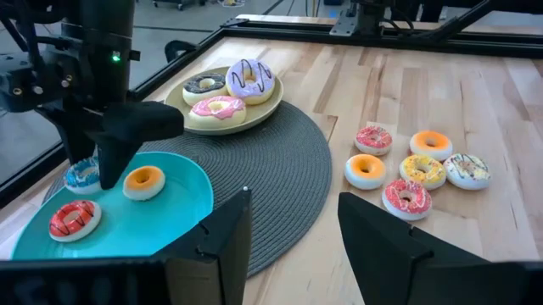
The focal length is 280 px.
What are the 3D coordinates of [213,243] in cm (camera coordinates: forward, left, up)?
(6.3, 1.4, -2.1)

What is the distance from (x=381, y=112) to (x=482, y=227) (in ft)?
0.705

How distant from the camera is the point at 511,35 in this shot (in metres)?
0.557

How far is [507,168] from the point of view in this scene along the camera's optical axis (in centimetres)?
33.1

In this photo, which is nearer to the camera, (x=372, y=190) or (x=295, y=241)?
(x=295, y=241)

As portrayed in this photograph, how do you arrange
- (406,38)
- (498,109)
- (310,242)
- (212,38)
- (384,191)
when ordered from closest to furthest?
(310,242)
(384,191)
(498,109)
(406,38)
(212,38)

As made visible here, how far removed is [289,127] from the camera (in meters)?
0.417

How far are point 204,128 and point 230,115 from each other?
41mm

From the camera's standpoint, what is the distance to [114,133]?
227 millimetres

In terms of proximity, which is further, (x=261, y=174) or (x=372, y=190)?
(x=261, y=174)

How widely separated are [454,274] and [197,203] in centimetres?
29.3

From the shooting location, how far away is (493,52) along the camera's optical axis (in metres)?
0.537

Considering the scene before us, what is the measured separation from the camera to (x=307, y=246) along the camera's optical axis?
0.276 m

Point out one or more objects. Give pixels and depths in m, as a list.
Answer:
- lilac-white (250,76): 0.463 m
- round grey woven mat (288,161): 0.364 m
- beige plate (271,110): 0.410 m
- chocolate donut (205,83): 0.476 m
- orange donut (142,180): 0.336 m

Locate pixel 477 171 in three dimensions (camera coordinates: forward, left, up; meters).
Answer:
(0.305, -0.228, -0.019)

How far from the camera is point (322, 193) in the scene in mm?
320

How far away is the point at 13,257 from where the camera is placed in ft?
0.855

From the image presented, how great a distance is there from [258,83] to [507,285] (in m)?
0.437
